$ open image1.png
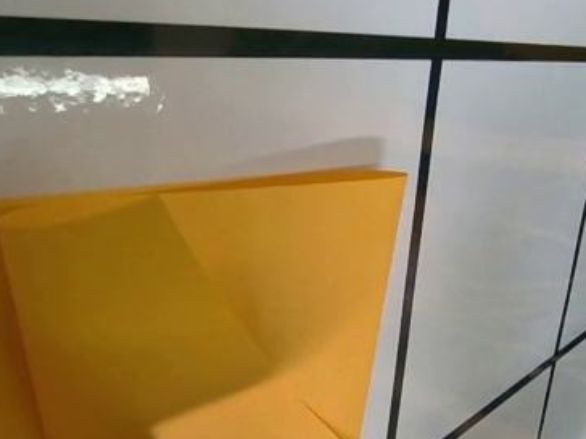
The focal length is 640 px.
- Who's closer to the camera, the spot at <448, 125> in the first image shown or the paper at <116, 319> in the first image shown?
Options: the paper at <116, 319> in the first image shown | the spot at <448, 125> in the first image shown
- the paper at <116, 319> in the first image shown
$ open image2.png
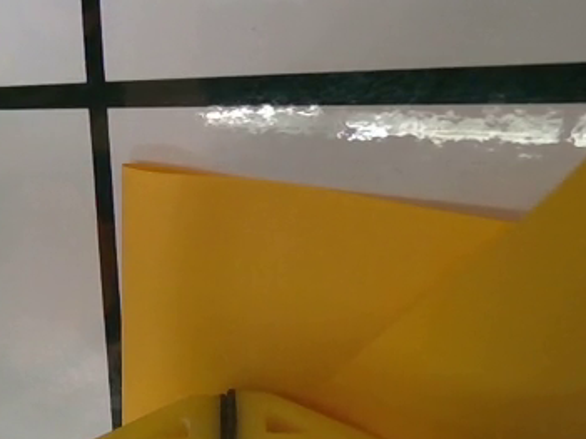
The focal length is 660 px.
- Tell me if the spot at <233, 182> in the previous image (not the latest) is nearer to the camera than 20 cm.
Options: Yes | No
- Yes
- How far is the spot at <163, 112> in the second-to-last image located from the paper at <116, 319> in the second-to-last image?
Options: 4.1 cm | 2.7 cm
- 2.7 cm
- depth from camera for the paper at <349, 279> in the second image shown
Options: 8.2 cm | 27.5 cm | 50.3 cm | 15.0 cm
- 8.2 cm
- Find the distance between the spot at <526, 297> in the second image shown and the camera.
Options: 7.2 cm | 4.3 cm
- 7.2 cm
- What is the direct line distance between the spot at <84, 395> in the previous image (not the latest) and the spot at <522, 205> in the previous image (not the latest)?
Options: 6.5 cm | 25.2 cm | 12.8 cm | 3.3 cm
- 12.8 cm
